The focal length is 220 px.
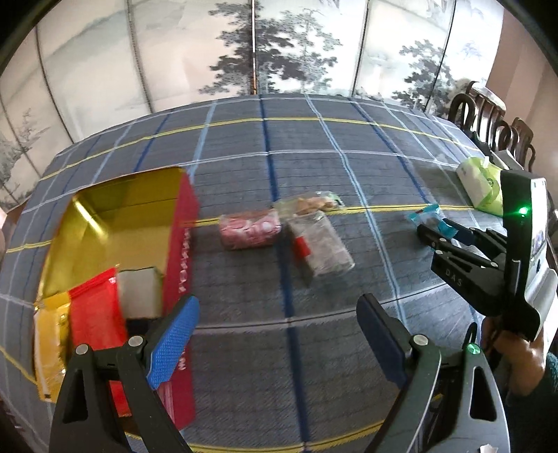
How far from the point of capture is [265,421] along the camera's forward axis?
0.381ft

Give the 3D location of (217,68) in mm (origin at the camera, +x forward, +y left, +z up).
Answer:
(638, 241, 676)

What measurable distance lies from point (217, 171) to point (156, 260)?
0.134 metres

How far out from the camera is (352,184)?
0.249m

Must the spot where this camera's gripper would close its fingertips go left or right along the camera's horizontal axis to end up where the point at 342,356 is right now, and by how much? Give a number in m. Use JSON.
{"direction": "right", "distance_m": 0.051}

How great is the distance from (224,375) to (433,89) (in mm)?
1440

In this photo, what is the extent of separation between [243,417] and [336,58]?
111.4 cm

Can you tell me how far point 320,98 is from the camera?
1.331 ft

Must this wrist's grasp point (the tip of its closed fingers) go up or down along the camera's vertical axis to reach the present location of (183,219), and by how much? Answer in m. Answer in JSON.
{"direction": "up", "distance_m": 0.050}

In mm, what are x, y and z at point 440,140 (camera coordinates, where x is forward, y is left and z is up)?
(358, -381, 227)

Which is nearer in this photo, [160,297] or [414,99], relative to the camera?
[160,297]

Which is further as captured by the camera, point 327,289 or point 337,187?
point 337,187

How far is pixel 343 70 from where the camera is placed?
2.410 feet

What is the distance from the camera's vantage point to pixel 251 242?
181 millimetres

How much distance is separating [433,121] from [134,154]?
0.725m

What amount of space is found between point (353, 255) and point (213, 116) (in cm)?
34.9

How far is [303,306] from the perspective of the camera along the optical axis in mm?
169

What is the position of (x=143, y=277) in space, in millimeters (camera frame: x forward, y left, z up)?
(158, 116, -36)

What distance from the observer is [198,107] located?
380 millimetres

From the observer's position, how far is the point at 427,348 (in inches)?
2.28

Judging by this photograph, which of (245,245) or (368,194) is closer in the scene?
(245,245)

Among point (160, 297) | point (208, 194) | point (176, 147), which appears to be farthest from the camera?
point (176, 147)

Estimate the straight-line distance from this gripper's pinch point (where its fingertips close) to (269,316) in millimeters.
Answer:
45

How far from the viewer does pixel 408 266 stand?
19.0 cm

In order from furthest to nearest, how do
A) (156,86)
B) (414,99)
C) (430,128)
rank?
(414,99), (156,86), (430,128)

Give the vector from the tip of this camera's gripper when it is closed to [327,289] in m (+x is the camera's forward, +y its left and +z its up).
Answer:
(0.047, -0.043, -0.011)

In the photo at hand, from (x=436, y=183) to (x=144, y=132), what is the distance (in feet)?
1.761
